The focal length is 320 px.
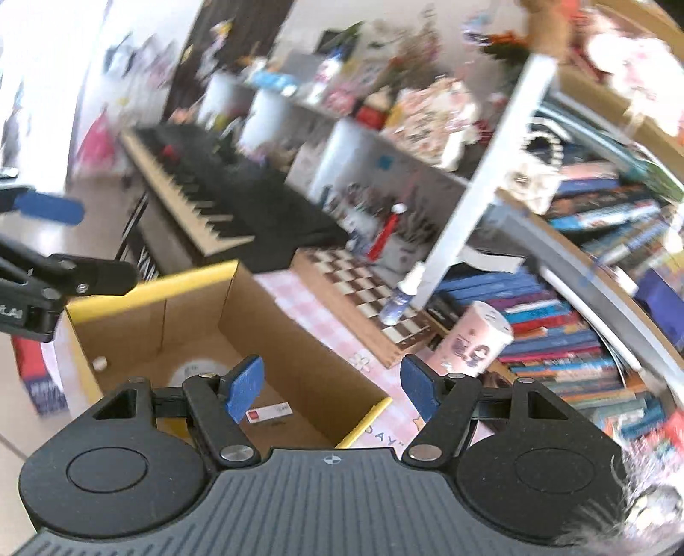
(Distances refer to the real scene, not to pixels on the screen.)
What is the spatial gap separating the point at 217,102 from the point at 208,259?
3.240 feet

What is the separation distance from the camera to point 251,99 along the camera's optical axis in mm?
1189

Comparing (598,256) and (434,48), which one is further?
(434,48)

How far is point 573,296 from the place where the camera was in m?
0.450

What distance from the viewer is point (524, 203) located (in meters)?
0.457

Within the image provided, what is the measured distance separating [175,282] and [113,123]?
2.237 metres

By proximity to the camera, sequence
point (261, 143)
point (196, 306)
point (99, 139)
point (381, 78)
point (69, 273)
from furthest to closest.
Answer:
point (99, 139)
point (261, 143)
point (381, 78)
point (196, 306)
point (69, 273)

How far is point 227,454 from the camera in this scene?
2.17 inches

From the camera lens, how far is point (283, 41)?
3.544 feet

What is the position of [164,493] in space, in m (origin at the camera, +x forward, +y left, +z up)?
(0.042, 0.029, -0.037)

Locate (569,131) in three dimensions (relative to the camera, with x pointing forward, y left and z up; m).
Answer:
(0.385, -0.408, 0.262)

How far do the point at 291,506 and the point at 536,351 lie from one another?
647 millimetres

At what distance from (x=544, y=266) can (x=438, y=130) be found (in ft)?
1.012

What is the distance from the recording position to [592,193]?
408mm

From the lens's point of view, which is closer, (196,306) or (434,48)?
(196,306)

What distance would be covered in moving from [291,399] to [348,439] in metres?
0.139

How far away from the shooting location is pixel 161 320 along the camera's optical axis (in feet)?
1.013

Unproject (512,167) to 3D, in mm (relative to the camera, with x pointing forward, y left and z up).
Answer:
(456, -311, 199)

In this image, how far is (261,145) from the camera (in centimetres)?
102.5

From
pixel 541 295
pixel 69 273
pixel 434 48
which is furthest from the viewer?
pixel 434 48

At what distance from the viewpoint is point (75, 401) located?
235 mm

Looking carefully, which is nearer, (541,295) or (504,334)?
(504,334)

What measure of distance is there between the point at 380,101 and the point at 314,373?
0.613 meters
